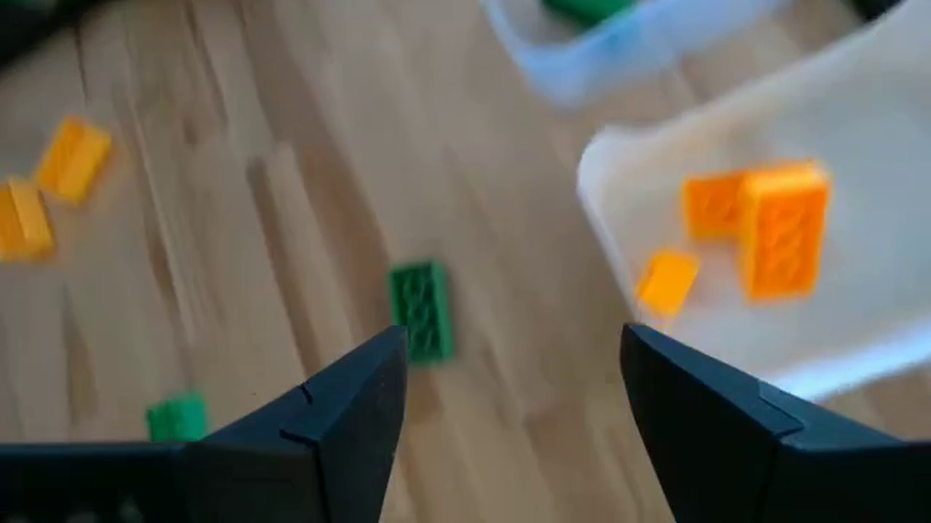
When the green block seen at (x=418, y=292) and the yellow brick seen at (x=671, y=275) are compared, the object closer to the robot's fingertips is the yellow brick.
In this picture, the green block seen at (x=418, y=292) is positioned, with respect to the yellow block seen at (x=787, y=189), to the left.
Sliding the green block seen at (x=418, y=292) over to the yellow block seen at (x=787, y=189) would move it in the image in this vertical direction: up.
